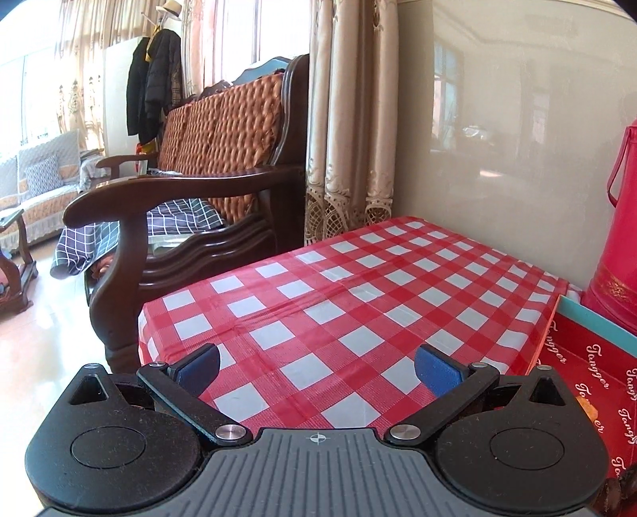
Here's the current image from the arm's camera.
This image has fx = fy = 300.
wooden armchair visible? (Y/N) Y
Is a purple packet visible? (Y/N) N
